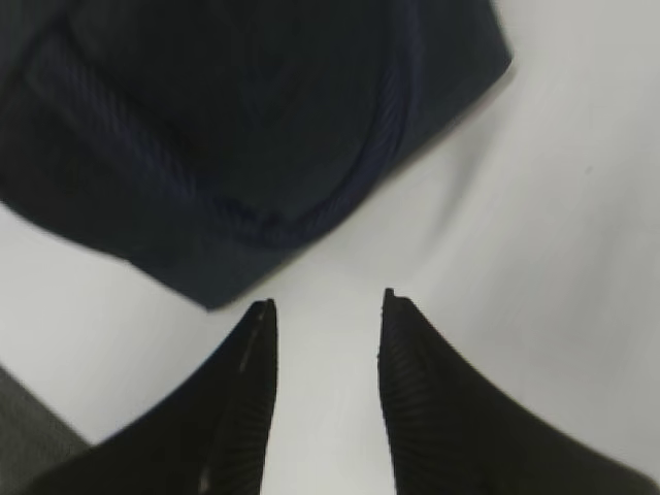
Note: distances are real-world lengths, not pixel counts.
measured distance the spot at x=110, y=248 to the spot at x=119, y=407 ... 0.150m
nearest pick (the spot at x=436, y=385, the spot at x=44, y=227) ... The spot at x=436, y=385
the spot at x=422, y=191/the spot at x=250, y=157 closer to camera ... The spot at x=250, y=157
